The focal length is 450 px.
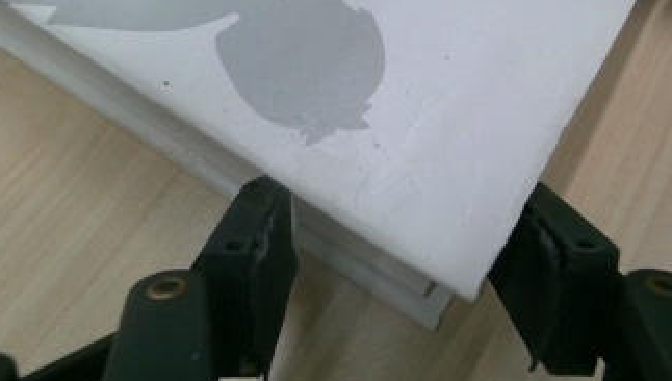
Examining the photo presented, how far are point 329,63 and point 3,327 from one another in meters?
0.106

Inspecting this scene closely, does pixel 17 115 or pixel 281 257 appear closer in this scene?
pixel 281 257

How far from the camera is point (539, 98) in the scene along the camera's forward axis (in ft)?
0.245

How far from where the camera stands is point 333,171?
7.2 cm

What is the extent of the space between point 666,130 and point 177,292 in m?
0.132

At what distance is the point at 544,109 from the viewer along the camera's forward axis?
0.244 feet

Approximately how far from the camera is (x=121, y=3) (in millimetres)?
84

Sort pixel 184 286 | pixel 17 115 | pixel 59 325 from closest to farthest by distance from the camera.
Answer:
pixel 184 286 → pixel 59 325 → pixel 17 115

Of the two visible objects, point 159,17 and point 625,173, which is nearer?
point 159,17

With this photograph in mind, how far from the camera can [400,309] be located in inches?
4.33

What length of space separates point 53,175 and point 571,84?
0.132 m

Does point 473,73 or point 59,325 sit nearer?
point 473,73

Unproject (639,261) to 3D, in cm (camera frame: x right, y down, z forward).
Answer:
(7.6, 1.8, 11.1)

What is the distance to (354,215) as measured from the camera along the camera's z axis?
0.230 ft

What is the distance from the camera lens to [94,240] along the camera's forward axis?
0.122 m

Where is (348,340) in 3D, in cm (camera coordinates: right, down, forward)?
(0.3, 3.6, 11.0)

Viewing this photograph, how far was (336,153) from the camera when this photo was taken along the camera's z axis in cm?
7.3

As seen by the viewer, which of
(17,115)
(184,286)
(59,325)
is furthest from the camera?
(17,115)

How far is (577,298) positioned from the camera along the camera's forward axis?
0.067 meters

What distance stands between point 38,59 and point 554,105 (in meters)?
0.144

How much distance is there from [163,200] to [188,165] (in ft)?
0.042

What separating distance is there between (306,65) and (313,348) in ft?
0.220

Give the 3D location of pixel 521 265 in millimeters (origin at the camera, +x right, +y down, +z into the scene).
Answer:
(33, 13, 79)
